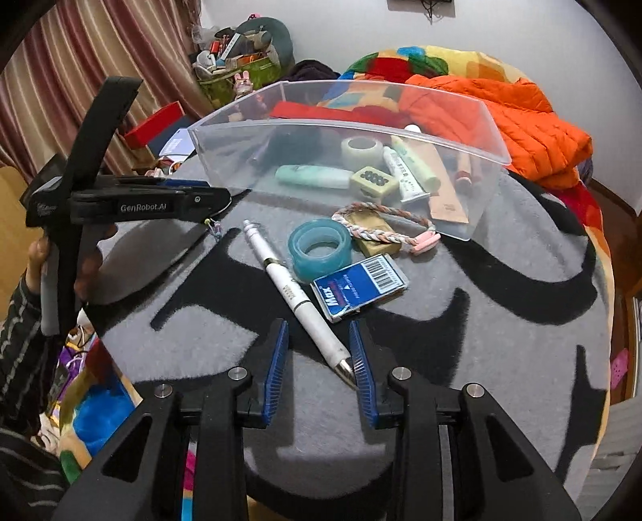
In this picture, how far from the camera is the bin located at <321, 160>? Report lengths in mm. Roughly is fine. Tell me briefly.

Its depth is about 165 millimeters.

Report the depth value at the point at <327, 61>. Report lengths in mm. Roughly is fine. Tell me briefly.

That's 1351 millimeters.

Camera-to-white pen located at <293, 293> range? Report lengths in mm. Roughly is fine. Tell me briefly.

It's 138 millimeters away.

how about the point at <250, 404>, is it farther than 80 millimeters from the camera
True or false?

False.

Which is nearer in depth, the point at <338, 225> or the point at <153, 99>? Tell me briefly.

Looks like the point at <338, 225>.

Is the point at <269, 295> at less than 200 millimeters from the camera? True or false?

True.

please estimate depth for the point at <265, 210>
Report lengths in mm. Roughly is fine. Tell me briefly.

About 207 millimeters.

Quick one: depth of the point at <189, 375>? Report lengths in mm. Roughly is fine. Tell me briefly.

About 122 millimeters from the camera.

